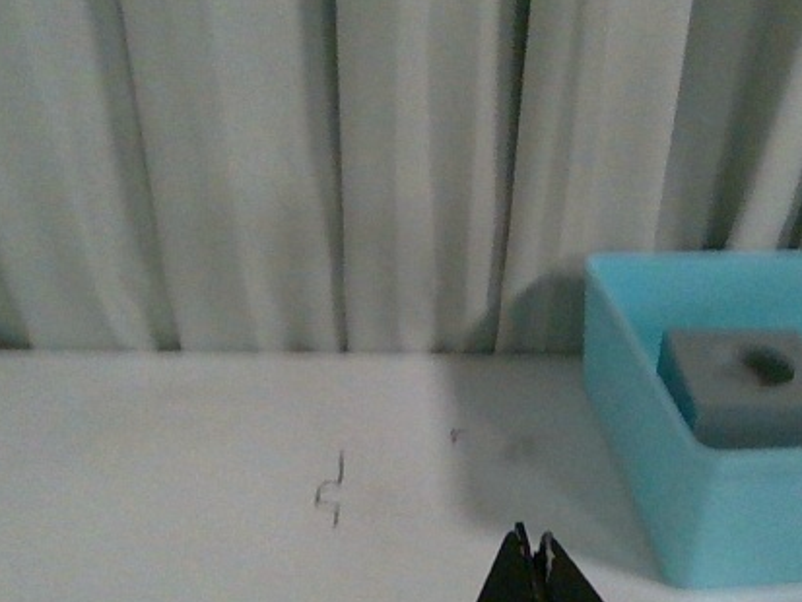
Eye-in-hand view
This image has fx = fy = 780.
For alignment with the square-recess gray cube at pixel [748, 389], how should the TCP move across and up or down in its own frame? It's 0.161 metres right and 0.152 metres down in the gripper's frame.
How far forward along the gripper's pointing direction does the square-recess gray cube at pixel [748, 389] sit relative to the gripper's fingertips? Around 0.292 metres forward.
